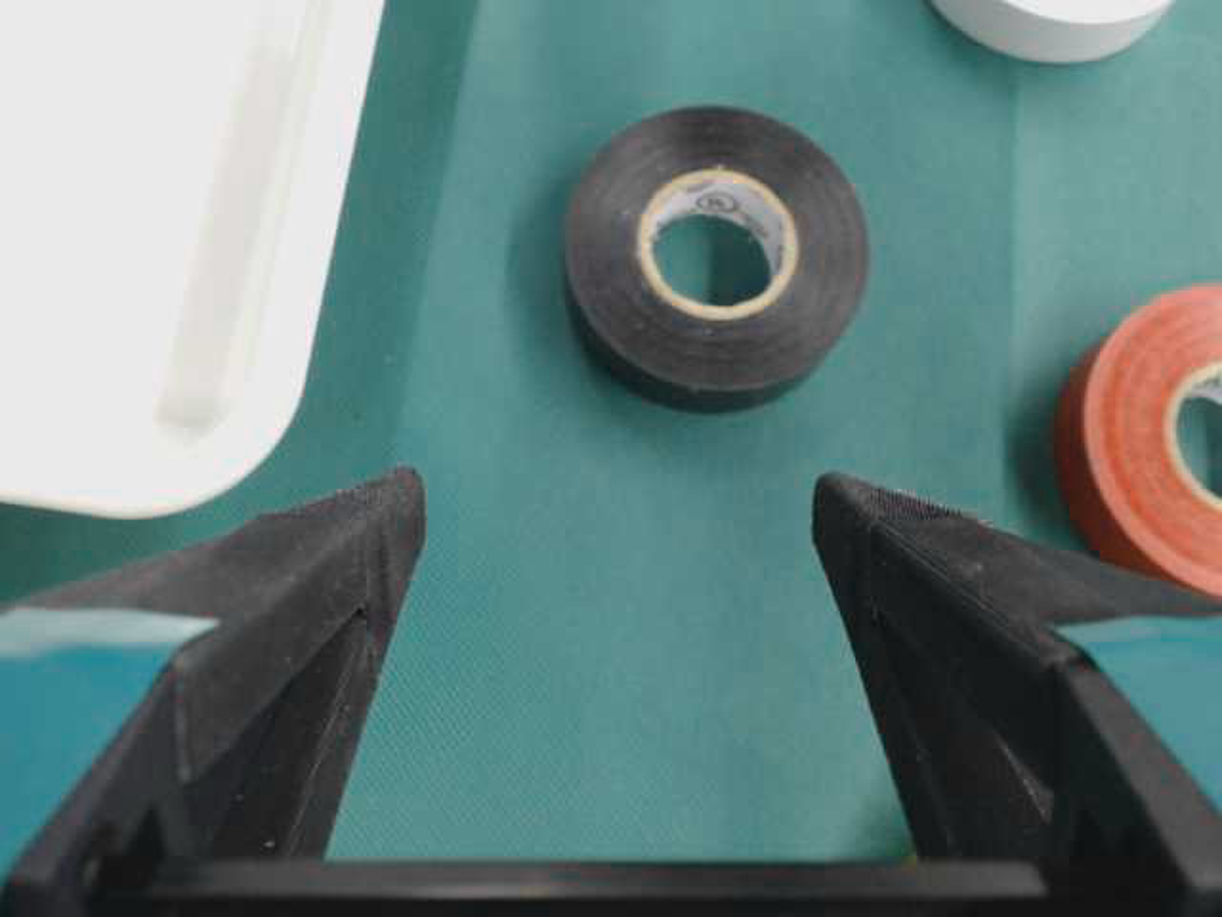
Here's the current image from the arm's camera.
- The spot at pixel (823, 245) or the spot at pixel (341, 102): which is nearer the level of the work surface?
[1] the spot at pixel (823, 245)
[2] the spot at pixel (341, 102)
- 1
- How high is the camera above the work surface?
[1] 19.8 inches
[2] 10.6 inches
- 2
